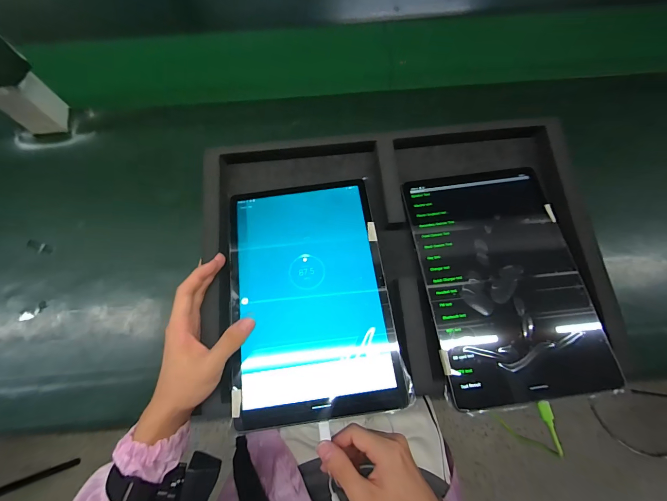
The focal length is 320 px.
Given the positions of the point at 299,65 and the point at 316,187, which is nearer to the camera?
the point at 316,187

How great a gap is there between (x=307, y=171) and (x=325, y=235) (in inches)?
3.54

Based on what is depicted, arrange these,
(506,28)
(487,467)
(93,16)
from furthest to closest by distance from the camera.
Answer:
(487,467) > (93,16) > (506,28)

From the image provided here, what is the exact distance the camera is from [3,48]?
1.050 feet

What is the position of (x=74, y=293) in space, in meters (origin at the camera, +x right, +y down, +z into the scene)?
(-0.305, 0.051, 0.372)

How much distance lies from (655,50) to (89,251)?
81.3 cm

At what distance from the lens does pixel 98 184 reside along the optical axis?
40.3cm

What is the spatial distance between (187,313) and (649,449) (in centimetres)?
141.3

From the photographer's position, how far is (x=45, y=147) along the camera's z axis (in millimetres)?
419

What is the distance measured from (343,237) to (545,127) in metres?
0.282

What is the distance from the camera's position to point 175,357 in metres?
0.290

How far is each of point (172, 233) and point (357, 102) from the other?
29.0 cm

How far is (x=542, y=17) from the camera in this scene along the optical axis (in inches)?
19.07

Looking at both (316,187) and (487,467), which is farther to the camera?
(487,467)

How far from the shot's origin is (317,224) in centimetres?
36.7

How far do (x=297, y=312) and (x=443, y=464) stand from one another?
347 mm

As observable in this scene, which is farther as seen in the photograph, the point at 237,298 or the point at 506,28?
the point at 506,28

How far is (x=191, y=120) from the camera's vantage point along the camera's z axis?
16.73 inches

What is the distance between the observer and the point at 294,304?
13.19 inches

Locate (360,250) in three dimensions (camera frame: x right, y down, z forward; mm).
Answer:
(30, 0, 354)

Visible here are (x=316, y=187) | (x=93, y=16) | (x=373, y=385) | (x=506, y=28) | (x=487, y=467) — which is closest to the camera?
(x=373, y=385)

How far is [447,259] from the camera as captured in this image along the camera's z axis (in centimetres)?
35.1

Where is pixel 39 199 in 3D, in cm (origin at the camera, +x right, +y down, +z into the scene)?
(-37.1, -6.5, 39.9)
